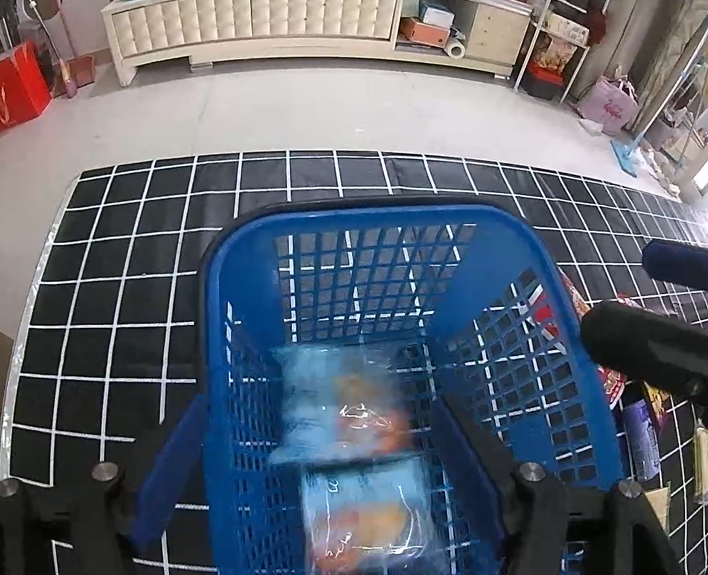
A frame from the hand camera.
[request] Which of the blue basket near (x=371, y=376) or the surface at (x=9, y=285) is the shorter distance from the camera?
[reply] The blue basket near (x=371, y=376)
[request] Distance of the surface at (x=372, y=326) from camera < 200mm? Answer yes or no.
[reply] No
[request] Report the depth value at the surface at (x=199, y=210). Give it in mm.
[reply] Approximately 328mm
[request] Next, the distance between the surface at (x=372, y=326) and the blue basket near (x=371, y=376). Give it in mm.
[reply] Approximately 50mm
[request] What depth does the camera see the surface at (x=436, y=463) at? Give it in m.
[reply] Approximately 0.243m
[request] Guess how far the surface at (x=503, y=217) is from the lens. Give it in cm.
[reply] Approximately 19.0cm
